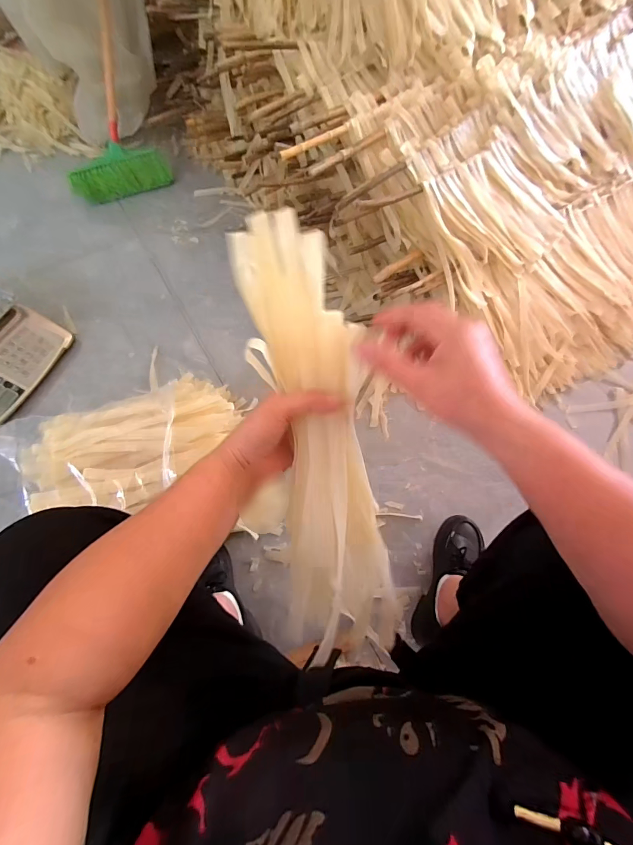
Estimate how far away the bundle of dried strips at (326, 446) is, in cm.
33.9
